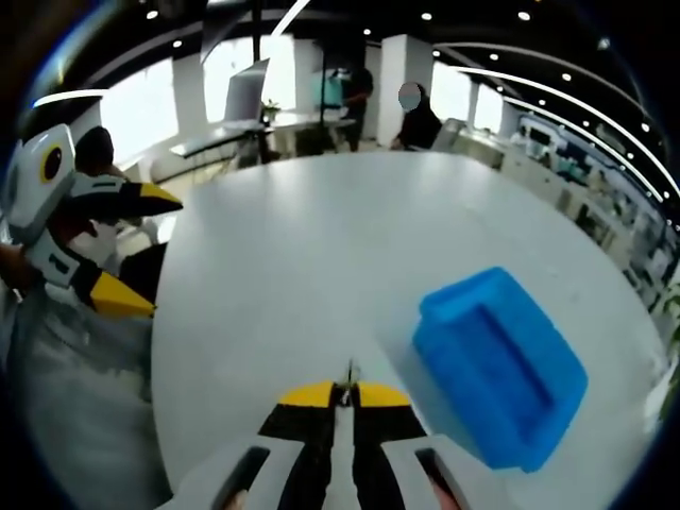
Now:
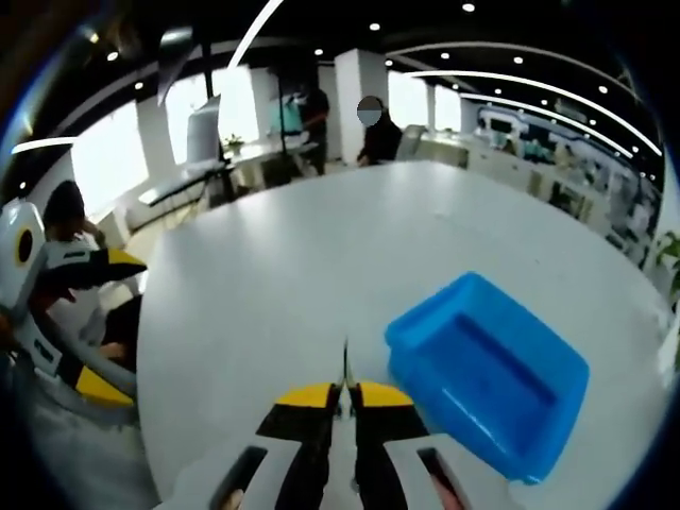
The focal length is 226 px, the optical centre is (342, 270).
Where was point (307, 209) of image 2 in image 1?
[343, 182]
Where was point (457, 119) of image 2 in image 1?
[497, 121]
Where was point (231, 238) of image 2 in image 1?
[264, 198]
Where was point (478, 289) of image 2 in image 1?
[502, 284]
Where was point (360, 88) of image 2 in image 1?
[404, 74]
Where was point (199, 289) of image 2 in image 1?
[227, 242]
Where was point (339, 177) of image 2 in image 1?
[374, 157]
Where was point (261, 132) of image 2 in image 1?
[299, 101]
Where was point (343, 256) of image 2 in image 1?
[376, 231]
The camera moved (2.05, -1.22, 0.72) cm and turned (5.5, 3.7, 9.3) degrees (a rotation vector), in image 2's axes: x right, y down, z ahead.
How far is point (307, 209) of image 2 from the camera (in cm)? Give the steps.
Match in image 1: (343, 182)
Lens distortion: small
Corrected for the turn = (343, 182) rotated by (-5.5, -3.7, -9.3) degrees = (317, 208)
Disparity in x = 317 − 307 = 10 px
Pixels from centre = 317 − 342 = -25 px
Depth = (focal length × move right − pixels from centre × move ahead) ÷ disparity = (226 × 2.05 − (-25) × 0.72) ÷ 10 = (463.3 − (-18)) ÷ 10 = 481.3 ÷ 10 = 48.1 cm
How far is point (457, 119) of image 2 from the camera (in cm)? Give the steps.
Match in image 1: (497, 121)
Lens distortion: too large to triangulate
Depth by eye ≈ 444.2 cm
